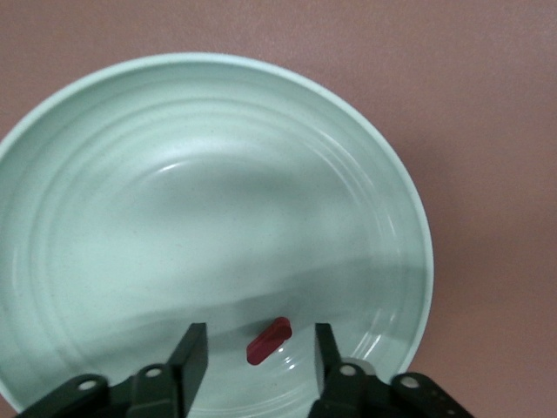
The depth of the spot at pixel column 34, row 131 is 126 mm.
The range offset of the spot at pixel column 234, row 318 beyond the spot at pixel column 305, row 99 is 35 mm.
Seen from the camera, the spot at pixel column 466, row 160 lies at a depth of 169 mm.
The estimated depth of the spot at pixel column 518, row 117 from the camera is 167 mm.
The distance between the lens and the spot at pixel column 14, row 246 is 142 mm.
